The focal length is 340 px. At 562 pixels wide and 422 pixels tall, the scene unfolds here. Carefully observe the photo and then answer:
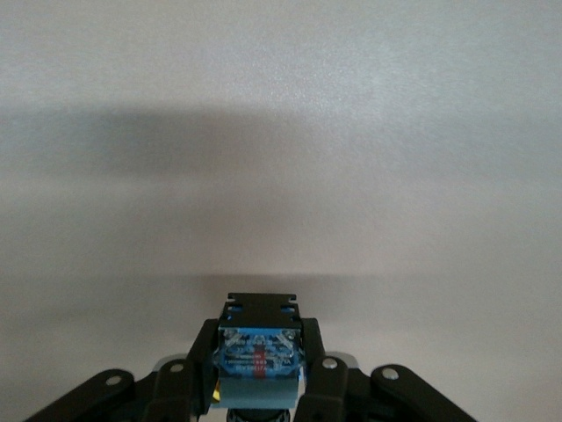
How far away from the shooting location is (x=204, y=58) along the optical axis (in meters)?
0.150

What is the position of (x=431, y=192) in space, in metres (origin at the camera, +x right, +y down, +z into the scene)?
(0.075, -0.010, 0.171)

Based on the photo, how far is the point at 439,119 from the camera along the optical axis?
6.34 inches

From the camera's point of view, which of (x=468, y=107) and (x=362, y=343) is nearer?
(x=468, y=107)

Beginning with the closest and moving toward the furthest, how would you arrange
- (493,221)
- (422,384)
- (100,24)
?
(422,384), (100,24), (493,221)

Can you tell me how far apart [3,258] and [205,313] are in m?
0.107

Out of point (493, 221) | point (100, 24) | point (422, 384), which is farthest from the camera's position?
point (493, 221)

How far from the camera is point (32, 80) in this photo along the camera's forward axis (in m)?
0.150

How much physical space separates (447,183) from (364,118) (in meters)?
0.054

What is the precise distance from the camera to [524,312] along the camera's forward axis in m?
0.194

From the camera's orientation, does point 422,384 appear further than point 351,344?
No

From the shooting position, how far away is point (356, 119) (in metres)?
0.160

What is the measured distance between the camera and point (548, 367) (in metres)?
0.206

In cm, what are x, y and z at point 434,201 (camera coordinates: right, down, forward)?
(7.7, -0.5, 17.3)

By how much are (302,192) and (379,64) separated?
6.9cm

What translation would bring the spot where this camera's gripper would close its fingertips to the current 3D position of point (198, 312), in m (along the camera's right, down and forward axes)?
(-0.036, -0.005, 0.023)

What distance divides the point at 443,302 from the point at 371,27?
14.8 cm

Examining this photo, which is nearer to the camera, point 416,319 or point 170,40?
point 170,40

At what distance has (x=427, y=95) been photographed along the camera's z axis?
0.158m

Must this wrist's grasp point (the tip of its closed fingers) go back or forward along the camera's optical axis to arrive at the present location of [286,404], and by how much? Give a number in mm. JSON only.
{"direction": "back", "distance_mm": 29}

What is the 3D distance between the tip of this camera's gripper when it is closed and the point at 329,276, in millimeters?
48

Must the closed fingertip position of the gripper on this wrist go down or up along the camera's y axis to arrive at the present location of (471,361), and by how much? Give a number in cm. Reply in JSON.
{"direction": "down", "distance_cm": 3.0}

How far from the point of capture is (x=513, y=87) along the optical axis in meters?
0.158

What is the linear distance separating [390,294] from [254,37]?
0.147 m

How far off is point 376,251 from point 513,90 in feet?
0.327

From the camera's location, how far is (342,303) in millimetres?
188

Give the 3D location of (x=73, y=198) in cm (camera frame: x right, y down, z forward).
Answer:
(-10.3, -0.7, 16.6)
